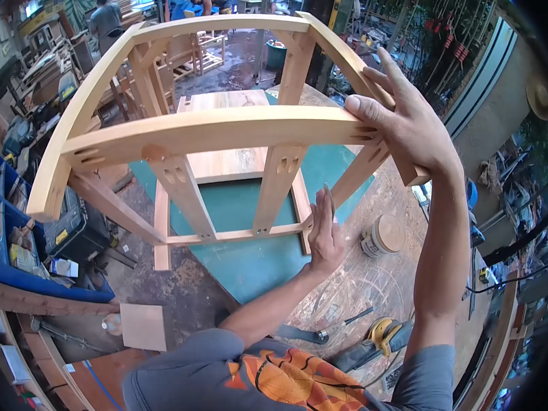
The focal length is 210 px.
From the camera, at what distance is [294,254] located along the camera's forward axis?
595 millimetres

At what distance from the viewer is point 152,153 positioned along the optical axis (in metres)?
0.178

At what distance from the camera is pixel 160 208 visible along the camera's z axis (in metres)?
0.527

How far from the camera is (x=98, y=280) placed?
1.051 metres

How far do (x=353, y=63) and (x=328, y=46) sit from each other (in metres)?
0.078

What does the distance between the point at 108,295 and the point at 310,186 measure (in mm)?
1476

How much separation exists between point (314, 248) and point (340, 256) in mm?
54

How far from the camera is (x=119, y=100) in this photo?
164.9 cm

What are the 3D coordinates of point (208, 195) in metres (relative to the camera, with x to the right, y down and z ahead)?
(-0.183, -0.028, 0.574)

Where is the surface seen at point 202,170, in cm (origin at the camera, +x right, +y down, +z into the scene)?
(-19.3, -9.5, 54.7)

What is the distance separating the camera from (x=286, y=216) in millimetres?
632

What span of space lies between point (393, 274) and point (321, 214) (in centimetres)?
47.3

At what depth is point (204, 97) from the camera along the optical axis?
764mm

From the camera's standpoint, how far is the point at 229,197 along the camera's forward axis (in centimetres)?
58.9

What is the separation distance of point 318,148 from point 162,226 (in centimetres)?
54.7

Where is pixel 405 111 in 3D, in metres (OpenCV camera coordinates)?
(0.133, -0.092, 0.166)

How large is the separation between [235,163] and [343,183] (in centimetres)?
33.2

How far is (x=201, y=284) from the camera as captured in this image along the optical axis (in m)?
1.285
